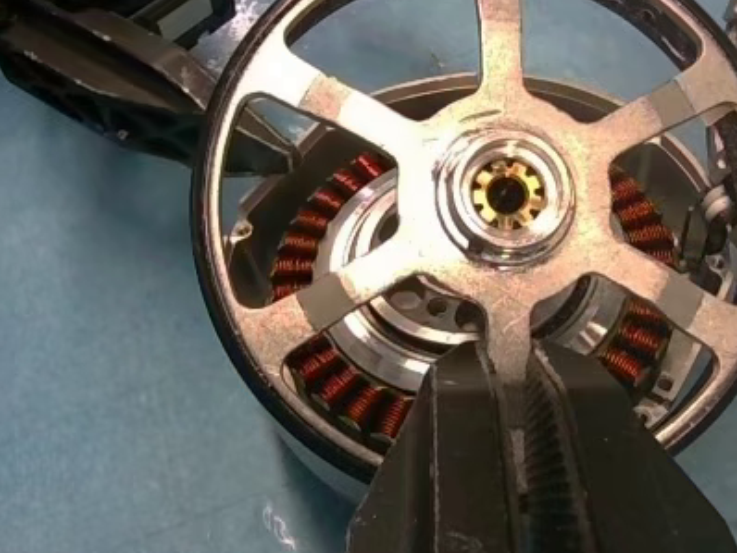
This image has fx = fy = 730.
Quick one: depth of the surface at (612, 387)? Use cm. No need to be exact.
Maybe 8 cm.
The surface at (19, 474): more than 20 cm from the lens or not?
No
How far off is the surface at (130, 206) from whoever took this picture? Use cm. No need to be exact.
Approximately 20 cm.
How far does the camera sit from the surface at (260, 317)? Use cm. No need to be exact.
I'd say 10 cm.
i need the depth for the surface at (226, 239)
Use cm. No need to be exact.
10 cm.
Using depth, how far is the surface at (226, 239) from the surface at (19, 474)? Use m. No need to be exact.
~0.10 m
